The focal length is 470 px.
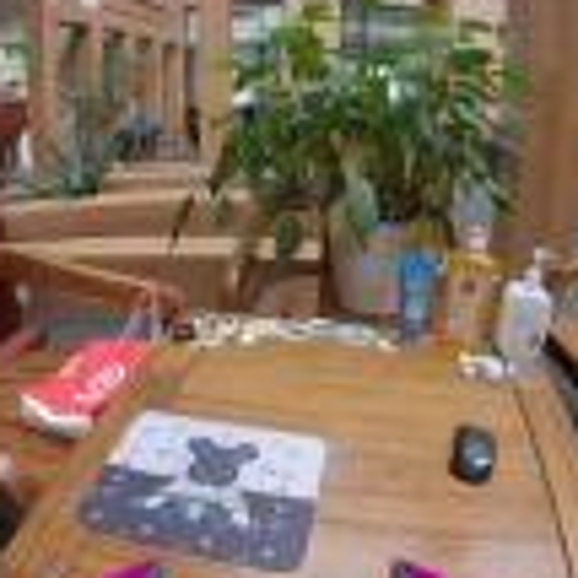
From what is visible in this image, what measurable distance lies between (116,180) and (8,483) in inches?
120.15

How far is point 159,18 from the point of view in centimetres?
673.0

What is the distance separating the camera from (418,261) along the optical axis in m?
0.769

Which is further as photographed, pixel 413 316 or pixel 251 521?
pixel 413 316

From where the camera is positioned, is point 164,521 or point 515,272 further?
point 515,272

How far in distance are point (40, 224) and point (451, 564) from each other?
2.679 meters

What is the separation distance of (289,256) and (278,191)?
0.185 metres

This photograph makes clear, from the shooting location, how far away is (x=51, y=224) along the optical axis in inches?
96.21

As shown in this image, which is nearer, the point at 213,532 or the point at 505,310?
the point at 213,532

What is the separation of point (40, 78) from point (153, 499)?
5.664m

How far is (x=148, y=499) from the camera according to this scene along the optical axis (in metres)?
0.464

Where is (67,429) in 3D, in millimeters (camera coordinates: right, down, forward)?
(-400, 236, 756)

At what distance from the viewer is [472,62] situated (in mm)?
1004

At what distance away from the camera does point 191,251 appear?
1.982 m

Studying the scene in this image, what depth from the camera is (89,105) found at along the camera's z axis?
5.304 m

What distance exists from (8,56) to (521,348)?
8388 mm

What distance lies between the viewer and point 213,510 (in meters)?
0.456

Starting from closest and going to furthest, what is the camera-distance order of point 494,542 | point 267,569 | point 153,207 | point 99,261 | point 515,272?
point 267,569, point 494,542, point 515,272, point 99,261, point 153,207

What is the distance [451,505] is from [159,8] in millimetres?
8325

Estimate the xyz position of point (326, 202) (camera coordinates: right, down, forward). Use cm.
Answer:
(9.2, -21.6, 115.0)

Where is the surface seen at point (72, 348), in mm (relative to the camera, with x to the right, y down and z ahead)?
(-557, 133, 1128)

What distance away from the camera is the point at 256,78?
4.043 ft

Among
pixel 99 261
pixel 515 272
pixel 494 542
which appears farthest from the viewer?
pixel 99 261
